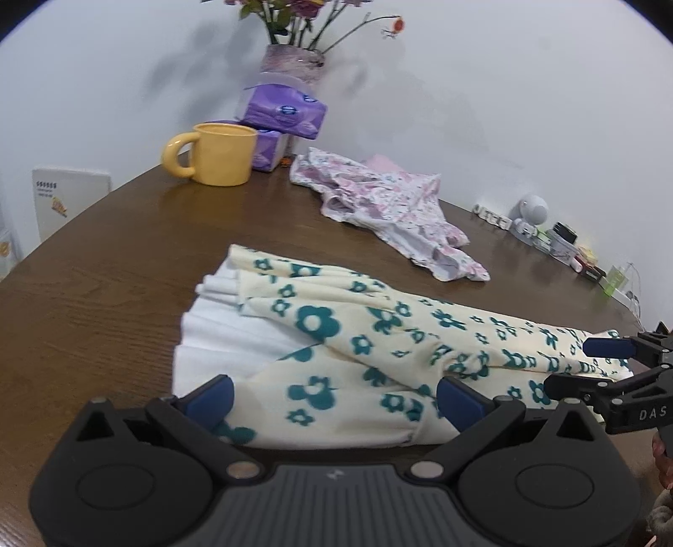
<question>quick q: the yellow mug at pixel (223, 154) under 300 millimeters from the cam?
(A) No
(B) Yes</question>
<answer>A</answer>
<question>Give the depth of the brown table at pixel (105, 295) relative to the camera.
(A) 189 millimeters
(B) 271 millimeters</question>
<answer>A</answer>
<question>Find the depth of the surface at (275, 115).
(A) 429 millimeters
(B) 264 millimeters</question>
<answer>A</answer>
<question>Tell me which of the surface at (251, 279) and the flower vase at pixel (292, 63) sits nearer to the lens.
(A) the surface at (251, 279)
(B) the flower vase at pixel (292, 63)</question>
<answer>A</answer>
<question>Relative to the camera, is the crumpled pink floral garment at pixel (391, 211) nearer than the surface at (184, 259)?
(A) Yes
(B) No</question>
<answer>B</answer>
